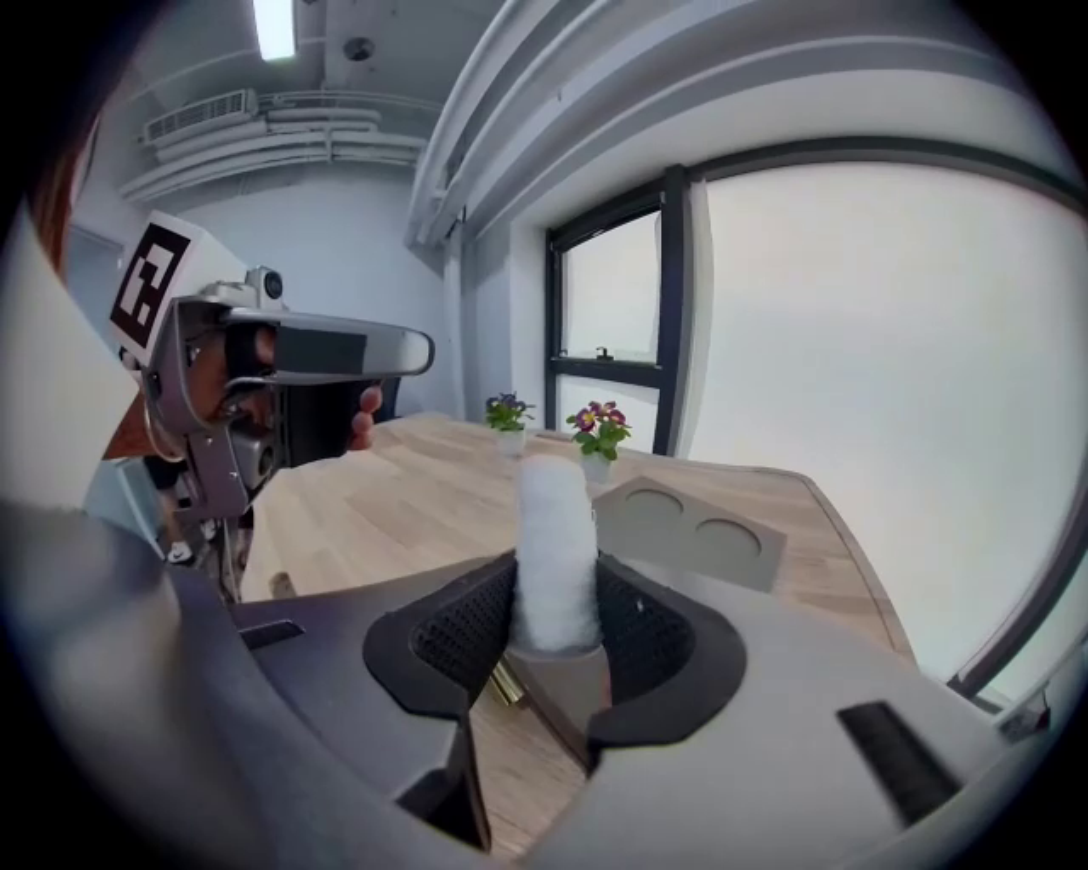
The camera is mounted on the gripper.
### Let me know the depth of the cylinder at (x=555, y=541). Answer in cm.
About 10.2 cm

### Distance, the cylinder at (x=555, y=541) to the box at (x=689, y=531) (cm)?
About 25.0 cm

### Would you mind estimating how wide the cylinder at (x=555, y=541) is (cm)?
About 3.4 cm

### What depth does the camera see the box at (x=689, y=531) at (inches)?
About 10.9 in

